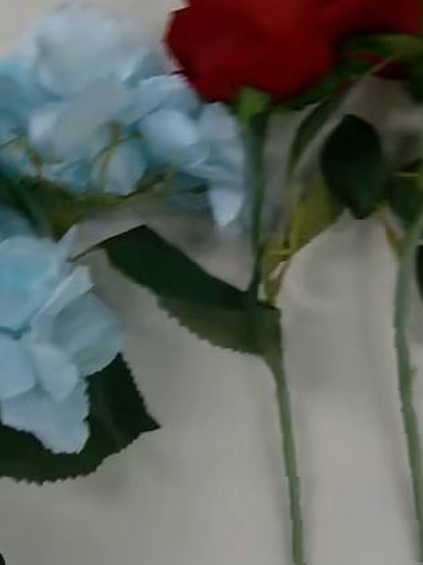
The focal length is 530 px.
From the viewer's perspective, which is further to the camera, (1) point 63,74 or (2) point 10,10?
(2) point 10,10

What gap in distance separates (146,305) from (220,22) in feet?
0.455

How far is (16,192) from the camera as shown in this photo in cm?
25.1

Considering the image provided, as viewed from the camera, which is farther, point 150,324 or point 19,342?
point 150,324

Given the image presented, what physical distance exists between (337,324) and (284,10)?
139mm

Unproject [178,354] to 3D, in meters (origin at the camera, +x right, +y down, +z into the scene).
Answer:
(-0.017, 0.037, 0.273)

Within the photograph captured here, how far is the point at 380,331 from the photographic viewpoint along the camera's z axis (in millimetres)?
250

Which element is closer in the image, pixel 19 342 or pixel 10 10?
pixel 19 342

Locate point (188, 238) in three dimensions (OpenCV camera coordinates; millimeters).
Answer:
(-12, -22, 271)

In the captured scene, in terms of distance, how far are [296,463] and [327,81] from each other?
0.589 ft

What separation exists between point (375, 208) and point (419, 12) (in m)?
0.078

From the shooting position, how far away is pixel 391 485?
0.249 meters

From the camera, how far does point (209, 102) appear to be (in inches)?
8.71

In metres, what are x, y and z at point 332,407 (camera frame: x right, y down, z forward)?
(0.060, 0.062, 0.255)

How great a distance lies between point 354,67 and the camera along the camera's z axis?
0.225m

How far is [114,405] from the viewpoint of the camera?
278 millimetres

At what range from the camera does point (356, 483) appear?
0.253 m

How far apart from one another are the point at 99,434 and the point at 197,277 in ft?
0.317

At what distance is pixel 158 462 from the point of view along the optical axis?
275 millimetres

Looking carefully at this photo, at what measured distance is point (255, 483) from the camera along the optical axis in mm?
264

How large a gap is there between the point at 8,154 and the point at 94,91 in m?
0.070
